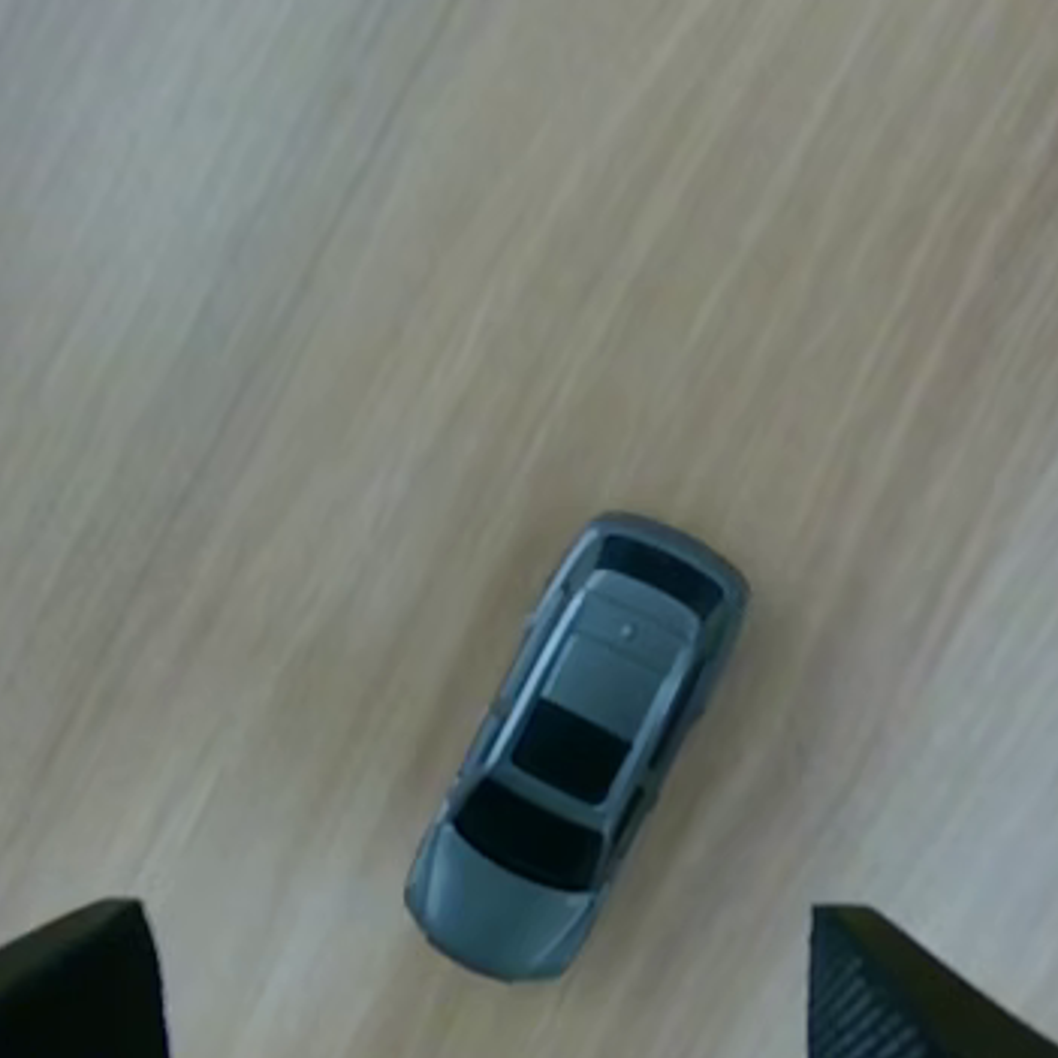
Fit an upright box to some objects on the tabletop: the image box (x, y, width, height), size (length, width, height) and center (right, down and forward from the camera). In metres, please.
gray toy car: [407, 512, 341, 468]; [0.066, 0.026, 0.022]; [0.006, 0.031, 0.163] m

